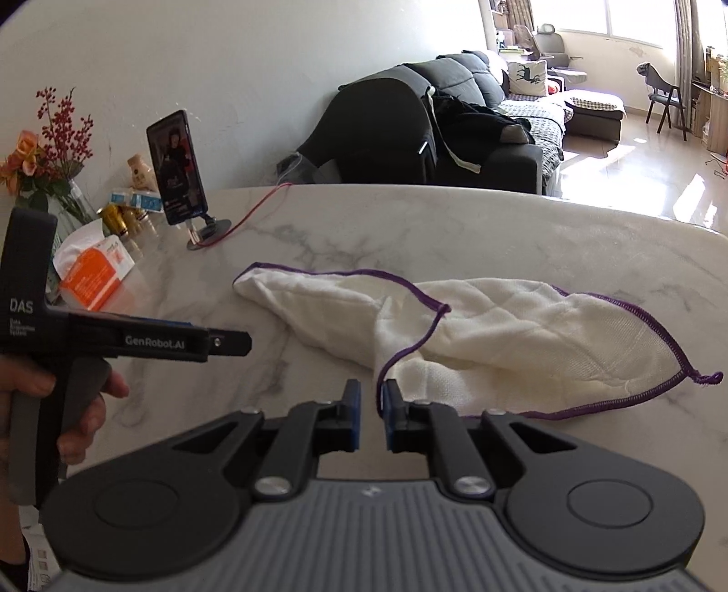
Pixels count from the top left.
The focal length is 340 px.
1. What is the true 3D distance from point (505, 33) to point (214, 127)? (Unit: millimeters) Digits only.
4042
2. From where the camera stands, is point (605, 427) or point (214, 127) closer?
point (605, 427)
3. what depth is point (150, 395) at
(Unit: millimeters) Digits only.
266
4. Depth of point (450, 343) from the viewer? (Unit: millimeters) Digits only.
199
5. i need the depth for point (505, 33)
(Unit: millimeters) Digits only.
2921
